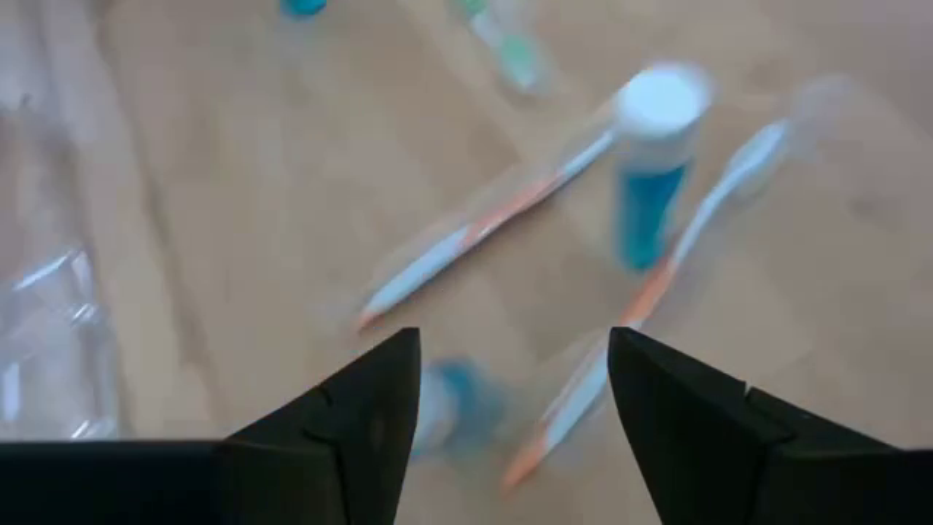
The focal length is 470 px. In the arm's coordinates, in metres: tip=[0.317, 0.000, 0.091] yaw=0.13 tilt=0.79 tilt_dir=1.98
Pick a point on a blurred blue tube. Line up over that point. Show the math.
Blurred blue tube: pixel (465, 401)
Going straight down, the gripper lands at: (555, 396)
Gap right in the image ≈ -0.037 m
Gap up in the image ≈ -0.001 m
Image right, in the arm's axes = (cos(yaw), sin(yaw)) = (cos(0.13), sin(0.13)) = (0.992, 0.130)
Image up, in the arm's axes = (-sin(yaw), cos(yaw)) = (-0.130, 0.992)
Move = gap right · image right + gap up · image up = -0.037 · (0.992, 0.130) + (-0.001) · (-0.130, 0.992) = (-0.037, -0.006) m
Target = tip + move = (0.317, 0.000) + (-0.037, -0.006) = (0.280, -0.006) m
Distance to move = √((-0.037)² + (-0.006)²) = 0.037 m
Lined up already (within 0.02 m)? 0.037 ≥ 0.02, so no
